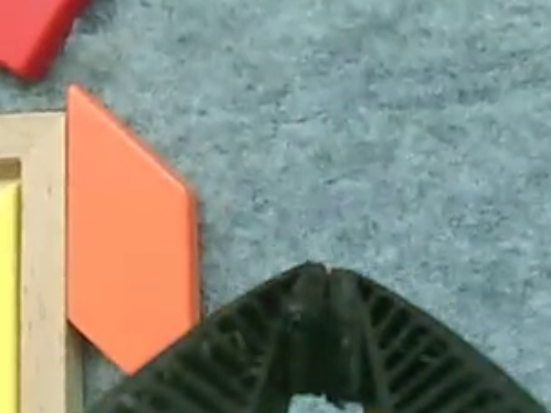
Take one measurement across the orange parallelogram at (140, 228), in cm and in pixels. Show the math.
True size ~ 2.8 cm
Edge pixels: (66, 228), (198, 228)
Size in the image = 198 - 66 = 132 px
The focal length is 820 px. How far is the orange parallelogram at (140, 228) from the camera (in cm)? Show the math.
Distance from the camera = focal length * true size / size in the image = 820 * 2.8 / 132 = 17.4 cm
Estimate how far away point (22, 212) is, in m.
0.176
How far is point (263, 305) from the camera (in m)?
0.113
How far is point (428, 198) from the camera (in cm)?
17.4
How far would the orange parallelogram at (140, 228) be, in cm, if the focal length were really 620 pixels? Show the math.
Distance from the camera = focal length * true size / size in the image = 620 * 2.8 / 132 = 13.2 cm
